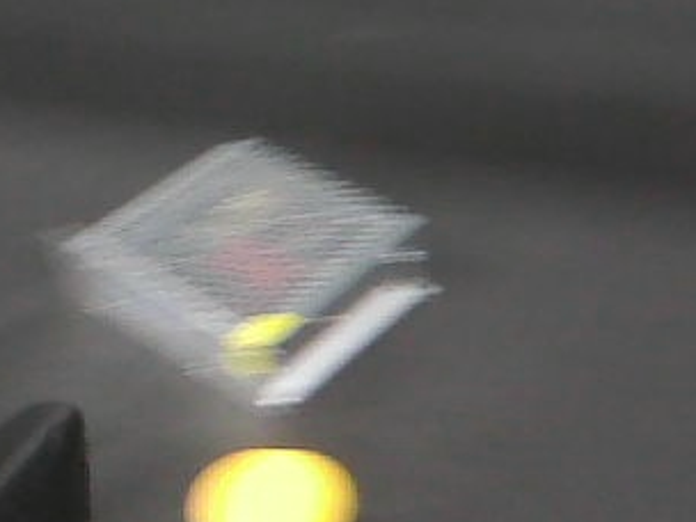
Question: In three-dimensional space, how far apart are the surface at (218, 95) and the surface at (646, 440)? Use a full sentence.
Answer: The distance of the surface at (218, 95) from the surface at (646, 440) is about 34.0 cm.

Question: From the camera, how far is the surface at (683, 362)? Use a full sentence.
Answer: The camera sees the surface at (683, 362) at a depth of 47.9 cm.

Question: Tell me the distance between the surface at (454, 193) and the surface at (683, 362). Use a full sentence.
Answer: distance from the surface at (454, 193) to the surface at (683, 362) is roughly 15.7 cm

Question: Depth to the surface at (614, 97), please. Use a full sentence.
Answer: The distance from the camera to the surface at (614, 97) is 64.0 cm.

